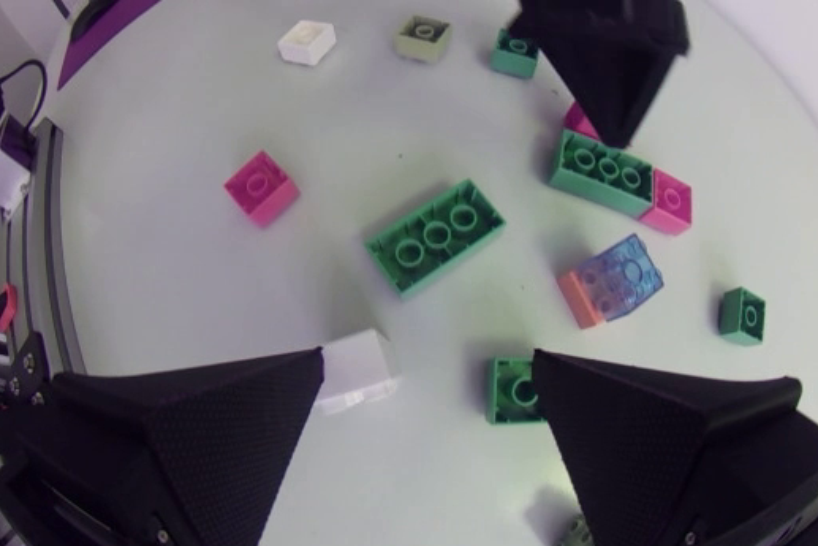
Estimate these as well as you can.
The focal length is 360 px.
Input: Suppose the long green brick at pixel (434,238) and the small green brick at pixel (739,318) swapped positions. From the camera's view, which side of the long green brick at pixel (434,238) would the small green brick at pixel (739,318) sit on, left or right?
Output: left
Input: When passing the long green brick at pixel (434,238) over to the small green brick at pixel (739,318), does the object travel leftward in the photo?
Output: no
